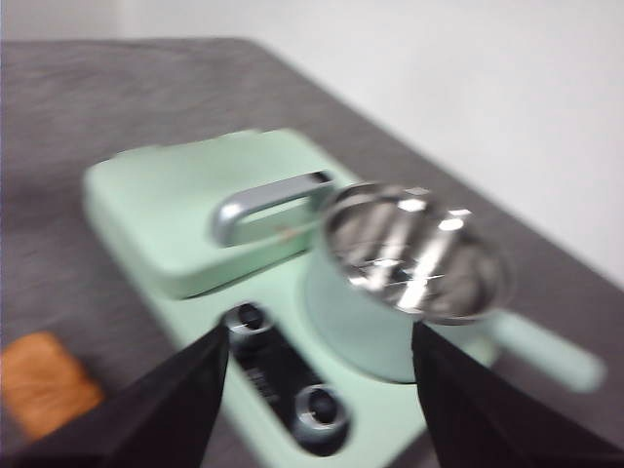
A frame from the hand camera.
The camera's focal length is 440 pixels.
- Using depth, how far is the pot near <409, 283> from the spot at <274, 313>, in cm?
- Roughly 13.0 cm.
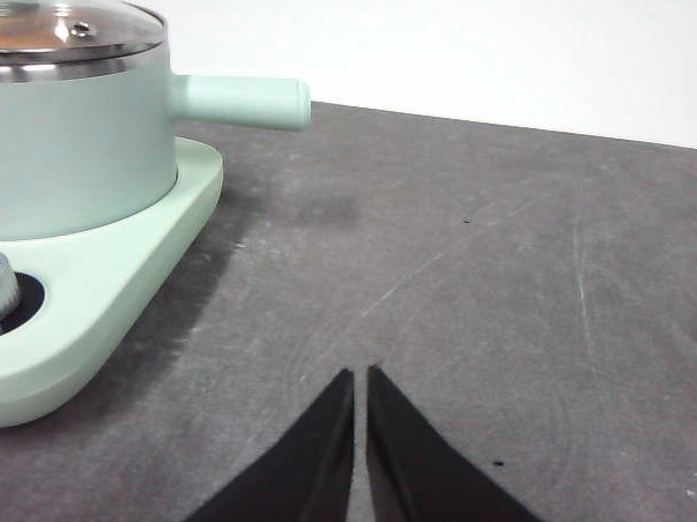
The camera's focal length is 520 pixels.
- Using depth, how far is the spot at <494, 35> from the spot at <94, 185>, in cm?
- Roughly 53.9 cm.
